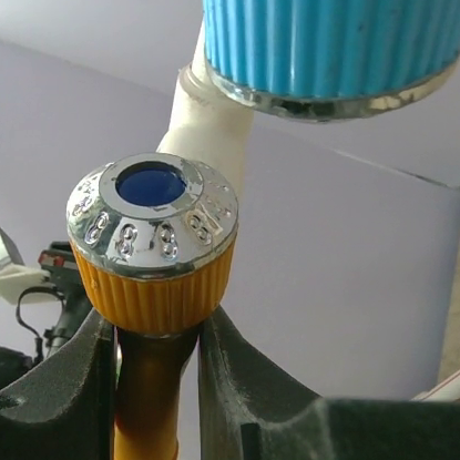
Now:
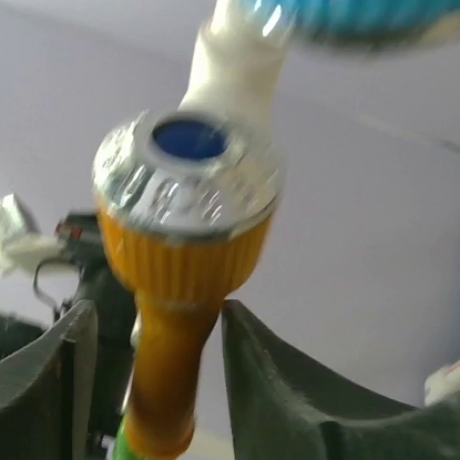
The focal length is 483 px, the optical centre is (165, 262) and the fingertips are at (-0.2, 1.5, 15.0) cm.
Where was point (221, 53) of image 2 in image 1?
[198, 97]
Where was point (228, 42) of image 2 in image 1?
[204, 88]
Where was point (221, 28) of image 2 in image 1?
[202, 73]
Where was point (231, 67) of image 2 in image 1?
[207, 109]
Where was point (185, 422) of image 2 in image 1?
[167, 448]
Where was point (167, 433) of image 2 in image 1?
[149, 458]
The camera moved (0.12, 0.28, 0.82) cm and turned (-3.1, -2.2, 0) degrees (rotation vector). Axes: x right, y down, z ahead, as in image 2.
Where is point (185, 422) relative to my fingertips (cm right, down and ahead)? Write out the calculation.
In image 1: (167, 448)
Lens distortion: small
With the camera's turn undone = (167, 448) rotated by (3.1, 2.2, 0) degrees = (185, 419)
Disparity in y = 419 - 422 = -3 px, too small to triangulate
Depth ≈ 13.1 cm
Right of the camera = (x - centre x) * depth / focal length = (185 - 165) * 13.1 / 483 = 0.5 cm
Down from the camera = (y - centre y) * depth / focal length = (422 - 262) * 13.1 / 483 = 4.3 cm
Offset = (right, down, depth) - fingertips = (0.5, 4.3, 13.1) - (-0.2, 1.5, 15.0) = (0.7, 2.8, -1.9) cm
Between the fingers? maybe
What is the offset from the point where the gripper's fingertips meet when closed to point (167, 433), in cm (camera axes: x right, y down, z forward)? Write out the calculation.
In image 1: (149, 458)
Lens distortion: small
With the camera's turn undone = (149, 458) rotated by (3.1, 2.2, 0) degrees = (168, 428)
Disparity in y = 428 - 433 = -5 px, too small to triangulate
Depth ≈ 13.0 cm
Right of the camera = (x - centre x) * depth / focal length = (167 - 165) * 13.0 / 483 = 0.1 cm
Down from the camera = (y - centre y) * depth / focal length = (433 - 262) * 13.0 / 483 = 4.6 cm
Offset = (right, down, depth) - fingertips = (0.1, 4.6, 13.0) - (-0.2, 1.5, 15.0) = (0.3, 3.1, -2.0) cm
Between the fingers? maybe
